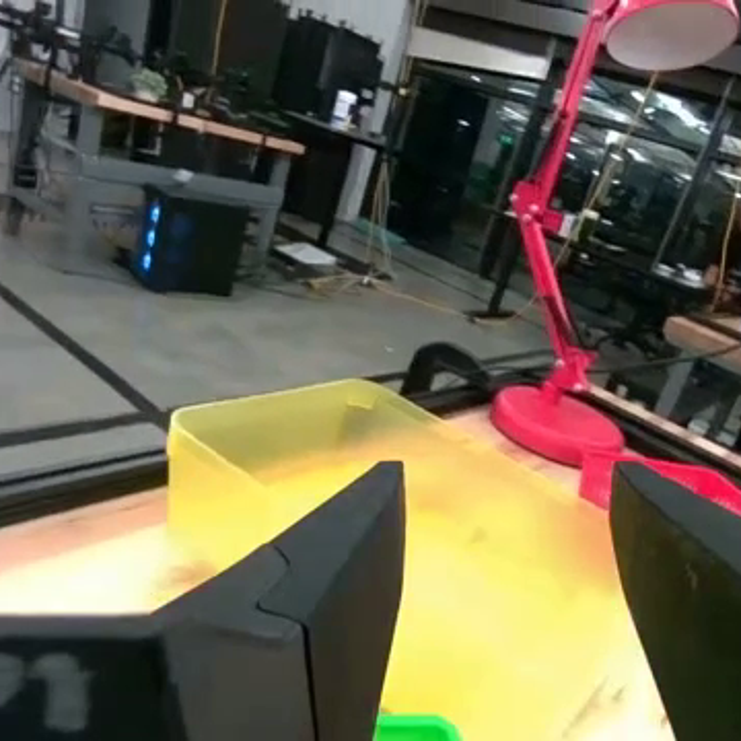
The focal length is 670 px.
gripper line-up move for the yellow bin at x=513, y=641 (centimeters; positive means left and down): (-2.5, 21.7)
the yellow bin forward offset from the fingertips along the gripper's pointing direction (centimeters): 21.2
